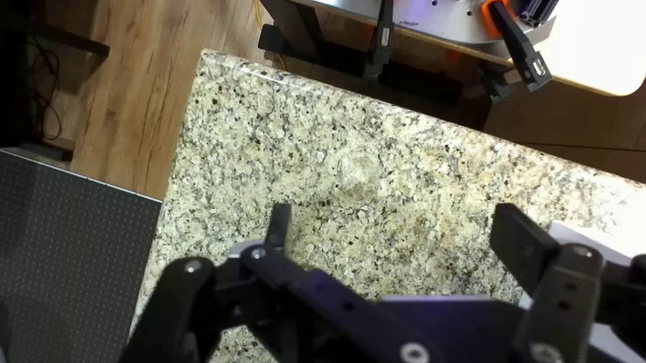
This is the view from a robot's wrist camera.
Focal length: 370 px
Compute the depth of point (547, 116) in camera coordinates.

29.4 inches

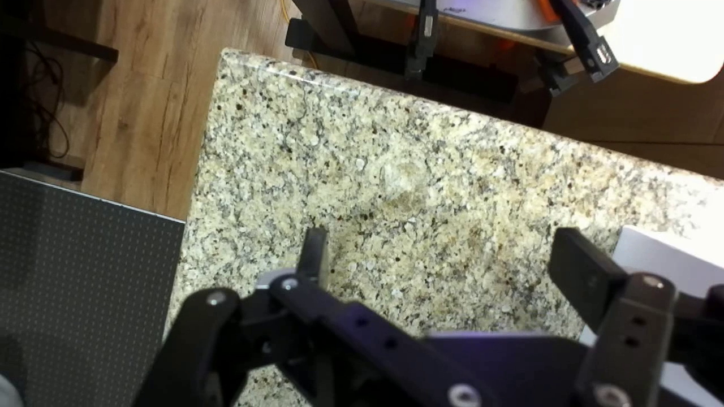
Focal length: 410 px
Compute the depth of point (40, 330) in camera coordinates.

56.0 inches

